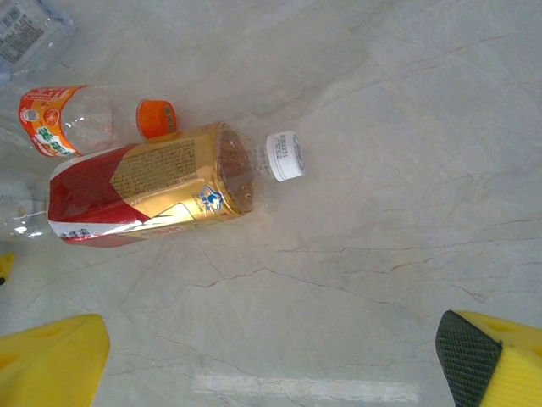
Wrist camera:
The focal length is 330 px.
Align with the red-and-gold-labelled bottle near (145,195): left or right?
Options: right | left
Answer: left
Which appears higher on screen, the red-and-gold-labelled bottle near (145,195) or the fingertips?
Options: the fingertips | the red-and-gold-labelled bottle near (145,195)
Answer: the red-and-gold-labelled bottle near (145,195)
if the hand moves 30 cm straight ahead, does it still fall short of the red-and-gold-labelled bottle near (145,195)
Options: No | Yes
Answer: No
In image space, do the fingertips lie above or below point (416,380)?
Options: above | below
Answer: above
